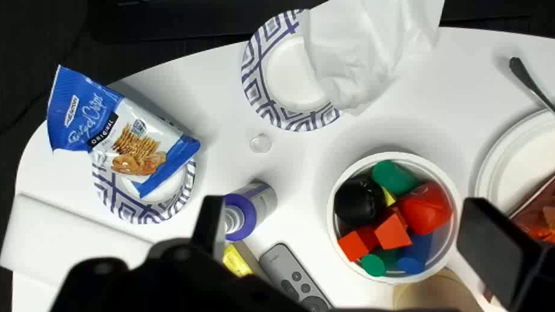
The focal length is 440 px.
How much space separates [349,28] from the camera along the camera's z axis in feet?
1.749

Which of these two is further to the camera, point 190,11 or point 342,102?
point 190,11

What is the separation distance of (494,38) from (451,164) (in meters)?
0.159

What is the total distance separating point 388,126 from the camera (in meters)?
0.569

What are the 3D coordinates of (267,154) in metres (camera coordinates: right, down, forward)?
(-0.013, -0.001, 0.595)

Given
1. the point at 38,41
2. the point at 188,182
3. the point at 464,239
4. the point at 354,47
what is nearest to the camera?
the point at 464,239

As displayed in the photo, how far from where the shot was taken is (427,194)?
0.507 m

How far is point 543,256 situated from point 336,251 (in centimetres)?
42.4

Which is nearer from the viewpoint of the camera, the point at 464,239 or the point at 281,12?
the point at 464,239

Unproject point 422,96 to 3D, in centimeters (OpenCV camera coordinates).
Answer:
(18.1, -7.4, 56.0)

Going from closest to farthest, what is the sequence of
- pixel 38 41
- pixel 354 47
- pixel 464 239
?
pixel 464 239 → pixel 354 47 → pixel 38 41

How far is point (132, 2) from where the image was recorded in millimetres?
605

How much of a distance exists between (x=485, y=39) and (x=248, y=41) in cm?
29.2

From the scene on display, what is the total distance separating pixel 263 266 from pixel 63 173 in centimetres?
32.9

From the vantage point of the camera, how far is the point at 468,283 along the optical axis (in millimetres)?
548

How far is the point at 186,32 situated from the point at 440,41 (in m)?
0.331

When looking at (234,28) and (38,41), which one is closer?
(234,28)

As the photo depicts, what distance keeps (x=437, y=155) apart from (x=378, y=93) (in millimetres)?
108

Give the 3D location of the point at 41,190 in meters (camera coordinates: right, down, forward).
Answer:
(-0.360, 0.053, 0.653)

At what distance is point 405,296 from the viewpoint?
53.8cm

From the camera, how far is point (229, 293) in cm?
9.1

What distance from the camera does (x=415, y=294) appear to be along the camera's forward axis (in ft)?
1.708

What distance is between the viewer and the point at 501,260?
13.6 centimetres
